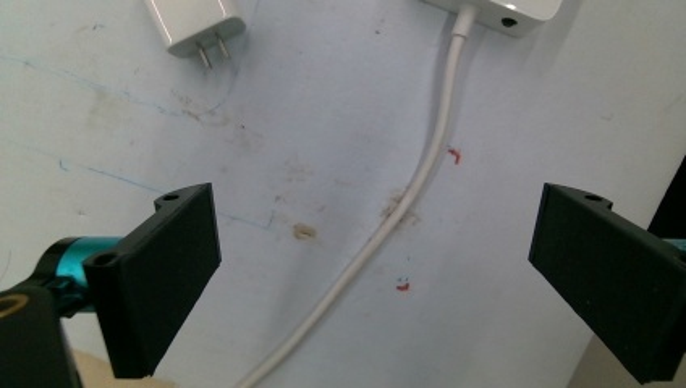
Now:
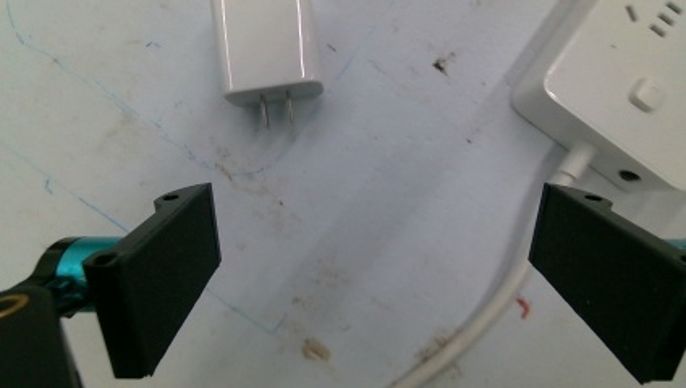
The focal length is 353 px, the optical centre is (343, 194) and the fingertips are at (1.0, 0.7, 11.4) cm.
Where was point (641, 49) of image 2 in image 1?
out of view
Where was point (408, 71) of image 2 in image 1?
out of view
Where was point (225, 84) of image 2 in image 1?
[165, 41]
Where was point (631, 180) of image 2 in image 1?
[511, 25]
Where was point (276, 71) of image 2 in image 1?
[202, 18]
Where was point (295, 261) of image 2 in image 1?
[267, 168]
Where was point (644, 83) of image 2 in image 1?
out of view
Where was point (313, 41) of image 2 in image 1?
out of view
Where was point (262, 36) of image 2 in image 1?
out of view
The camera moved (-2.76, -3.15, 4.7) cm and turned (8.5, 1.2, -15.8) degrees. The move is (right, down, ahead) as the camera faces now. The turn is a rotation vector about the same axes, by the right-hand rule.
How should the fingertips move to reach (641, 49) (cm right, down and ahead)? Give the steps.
Match in image 1: out of view, so can't triangulate
Depth: about 15.8 cm
Right of the camera: about 13.5 cm
Down from the camera: about -6.6 cm
Offset = (right, down, depth) - fingertips = (13.5, -6.6, 15.8) - (1.0, 0.7, 11.4) = (12.5, -7.3, 4.4) cm
Would closing now pinch that exact spot? no
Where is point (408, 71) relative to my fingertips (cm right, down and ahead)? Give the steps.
Match in image 1: out of view, so can't triangulate
Depth: about 18.6 cm
Right of the camera = (x - centre x) * depth / focal length = (408 - 343) * 18.6 / 353 = 3.4 cm
Down from the camera = (y - centre y) * depth / focal length = (71 - 194) * 18.6 / 353 = -6.5 cm
Offset = (right, down, depth) - fingertips = (3.4, -6.5, 18.6) - (1.0, 0.7, 11.4) = (2.4, -7.2, 7.2) cm
Would closing now pinch that exact spot? no
